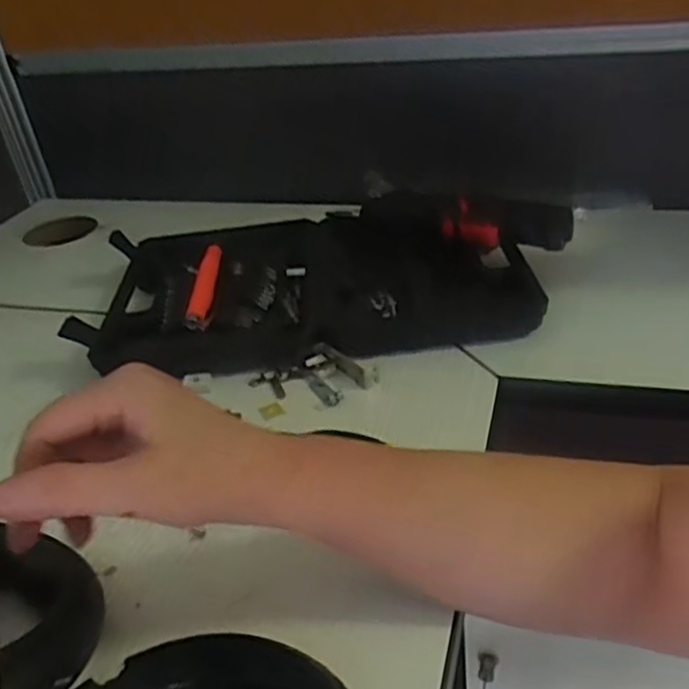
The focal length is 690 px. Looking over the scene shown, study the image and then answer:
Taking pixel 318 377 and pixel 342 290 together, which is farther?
pixel 342 290

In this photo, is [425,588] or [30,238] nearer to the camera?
[425,588]

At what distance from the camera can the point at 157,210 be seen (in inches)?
31.99

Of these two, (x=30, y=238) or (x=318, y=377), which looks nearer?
(x=318, y=377)

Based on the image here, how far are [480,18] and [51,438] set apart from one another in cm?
51.9

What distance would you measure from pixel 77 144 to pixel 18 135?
0.069 metres

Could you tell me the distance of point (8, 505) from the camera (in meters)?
0.255

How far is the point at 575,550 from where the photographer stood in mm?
304

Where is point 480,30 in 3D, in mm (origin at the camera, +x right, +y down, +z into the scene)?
(120, -274, 611)

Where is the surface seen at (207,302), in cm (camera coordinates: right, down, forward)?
(-10.9, -3.3, 56.3)

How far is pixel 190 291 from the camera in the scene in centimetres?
58.9

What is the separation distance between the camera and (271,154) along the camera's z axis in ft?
2.647

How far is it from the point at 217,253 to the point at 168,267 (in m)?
0.045

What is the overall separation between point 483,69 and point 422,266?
20.7cm

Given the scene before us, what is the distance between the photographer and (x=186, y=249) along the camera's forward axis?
65.4 centimetres

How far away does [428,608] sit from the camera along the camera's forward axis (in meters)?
0.325

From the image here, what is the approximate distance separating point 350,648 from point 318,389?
0.654 ft

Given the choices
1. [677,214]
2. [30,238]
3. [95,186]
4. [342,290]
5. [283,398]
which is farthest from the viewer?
[95,186]

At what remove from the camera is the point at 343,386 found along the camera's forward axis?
1.597 ft

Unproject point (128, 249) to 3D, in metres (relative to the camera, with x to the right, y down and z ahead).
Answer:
(-0.196, -0.086, 0.645)

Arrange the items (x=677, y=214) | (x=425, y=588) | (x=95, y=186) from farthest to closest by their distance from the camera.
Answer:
(x=95, y=186)
(x=677, y=214)
(x=425, y=588)

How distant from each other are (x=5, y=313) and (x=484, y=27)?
497 mm

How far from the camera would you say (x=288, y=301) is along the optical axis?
56.9cm
